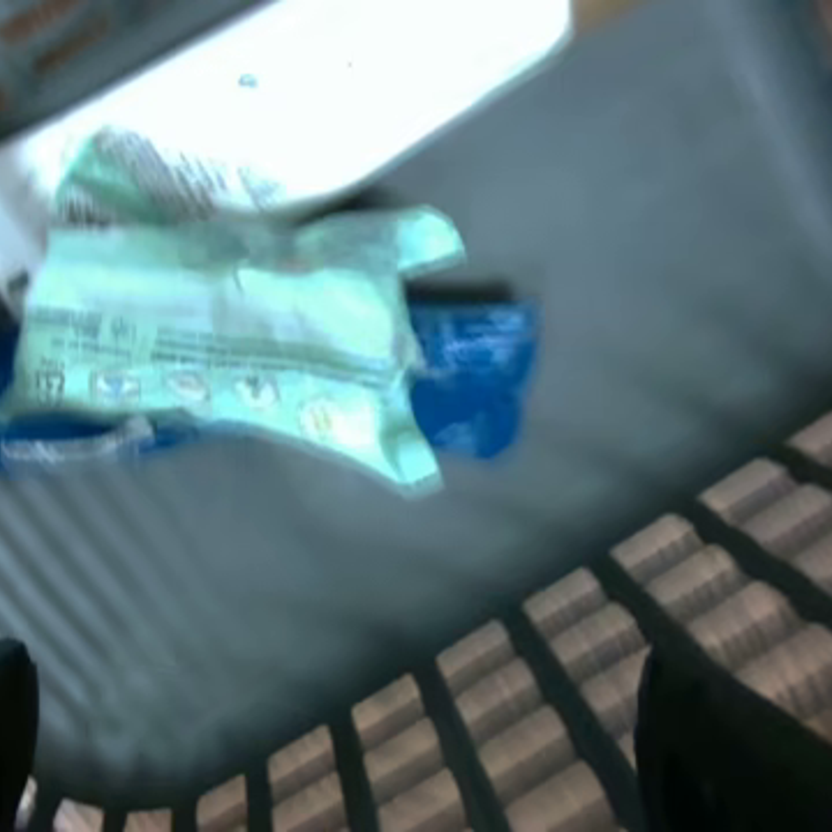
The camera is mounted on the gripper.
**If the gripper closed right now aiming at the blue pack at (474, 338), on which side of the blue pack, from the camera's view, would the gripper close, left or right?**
Left.

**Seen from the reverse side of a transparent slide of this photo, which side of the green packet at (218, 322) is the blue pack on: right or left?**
Left.

